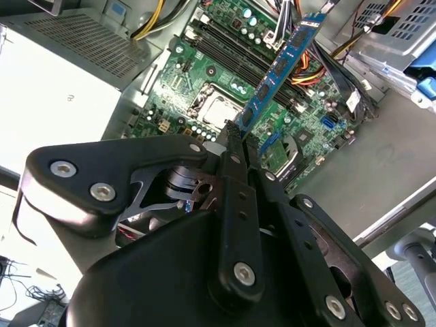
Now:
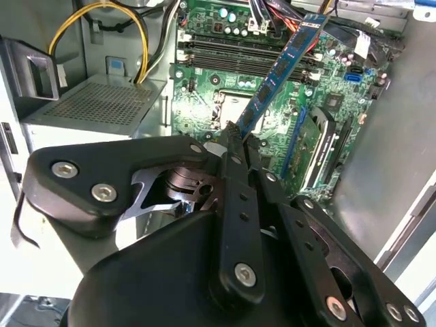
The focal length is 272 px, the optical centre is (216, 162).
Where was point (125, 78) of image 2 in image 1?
[120, 27]
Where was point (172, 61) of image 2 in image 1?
[177, 34]
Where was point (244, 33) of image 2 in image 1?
[258, 41]
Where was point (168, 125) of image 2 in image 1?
[145, 93]
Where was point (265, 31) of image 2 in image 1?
[276, 49]
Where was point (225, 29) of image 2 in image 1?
[242, 29]
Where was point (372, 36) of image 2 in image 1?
[362, 96]
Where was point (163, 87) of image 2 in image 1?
[159, 55]
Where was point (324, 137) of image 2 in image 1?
[289, 165]
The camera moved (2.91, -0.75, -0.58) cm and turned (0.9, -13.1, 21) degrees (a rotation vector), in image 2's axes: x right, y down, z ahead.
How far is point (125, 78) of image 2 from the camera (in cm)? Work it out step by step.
Match in image 1: (120, 27)
Lens distortion: small
Corrected for the turn = (120, 27) rotated by (-0.9, 13.1, -21) degrees = (148, 70)
Shift in x = 148 - 125 = 23 px
Pixels from centre = 148 - 216 = -68 px
Depth = (focal length · move right - pixels from centre · move ahead) / shift = (272 · 2.91 - (-68) · (-0.58)) / 23 = (791.52 - 39.44) / 23 = 752.08 / 23 = 32.7 cm
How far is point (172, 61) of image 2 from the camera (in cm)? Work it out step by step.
Match in image 1: (177, 34)
Lens distortion: small
Corrected for the turn = (177, 34) rotated by (-0.9, 13.1, -21) degrees = (197, 53)
Shift in x = 197 - 172 = 25 px
Pixels from centre = 197 - 216 = -19 px
Depth = (focal length · move right - pixels from centre · move ahead) / shift = (272 · 2.91 - (-19) · (-0.58)) / 25 = (791.52 - 11.02) / 25 = 780.5 / 25 = 31.2 cm
